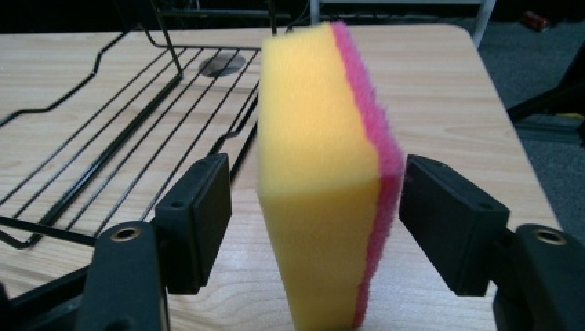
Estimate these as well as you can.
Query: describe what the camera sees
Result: A yellow and pink sponge stands between two black gripper fingers over a light wood table, with a black wire rack on the left.
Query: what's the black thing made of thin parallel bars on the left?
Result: a black wire rack
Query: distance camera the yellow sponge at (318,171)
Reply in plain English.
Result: Approximately 2.3 inches.
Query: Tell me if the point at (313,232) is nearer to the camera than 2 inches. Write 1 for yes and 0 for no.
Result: 0
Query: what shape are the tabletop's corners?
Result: The visible far corner of the tabletop is rounded.
